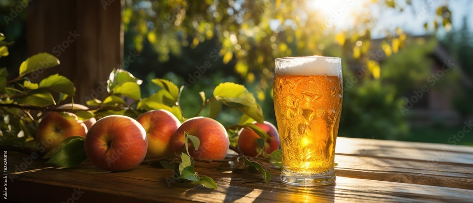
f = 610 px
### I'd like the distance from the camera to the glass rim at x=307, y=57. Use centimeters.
~71.6 centimeters

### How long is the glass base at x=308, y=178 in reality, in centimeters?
~6.4 centimeters

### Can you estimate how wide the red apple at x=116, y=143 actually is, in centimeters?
~7.6 centimeters

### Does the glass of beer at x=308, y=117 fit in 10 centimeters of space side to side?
Yes

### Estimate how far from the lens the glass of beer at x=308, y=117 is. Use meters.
~0.710 meters

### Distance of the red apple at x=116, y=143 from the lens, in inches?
~28.9 inches

